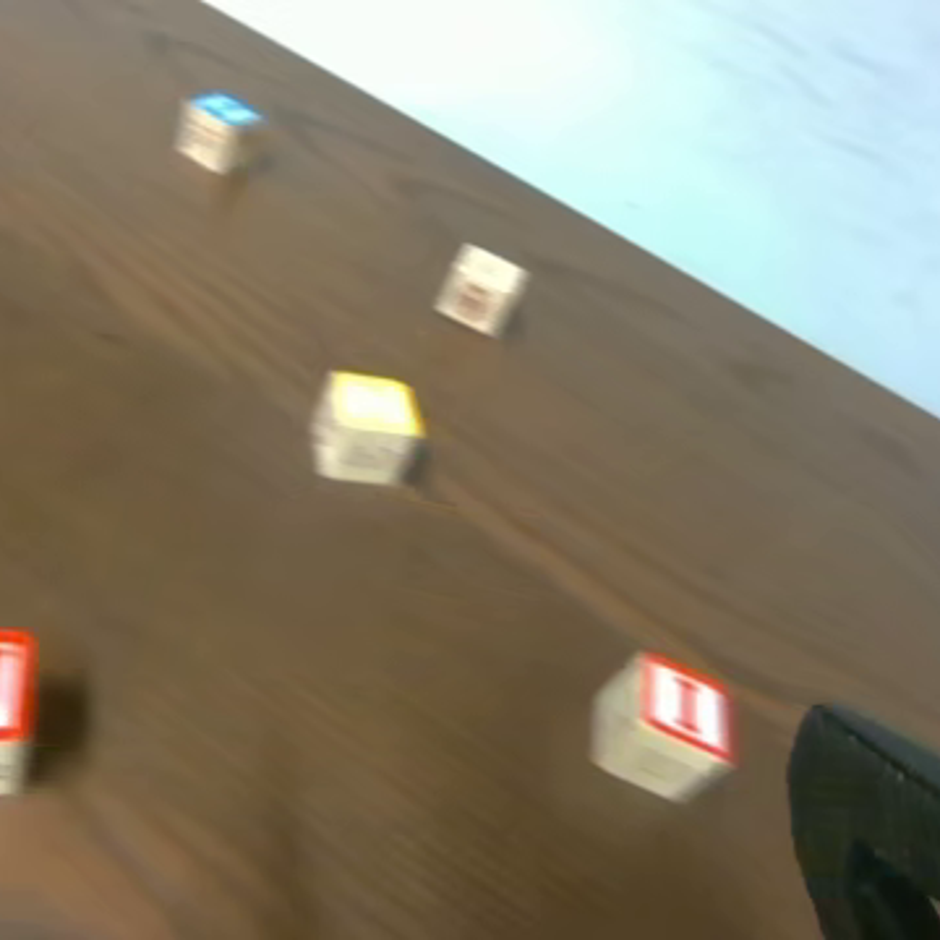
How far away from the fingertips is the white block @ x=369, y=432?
8.9 inches.
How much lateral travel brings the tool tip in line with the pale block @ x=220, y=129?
Left: 3.2 inches.
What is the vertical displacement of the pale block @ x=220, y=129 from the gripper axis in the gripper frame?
Up: 1.9 inches.
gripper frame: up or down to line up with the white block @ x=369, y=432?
Down.
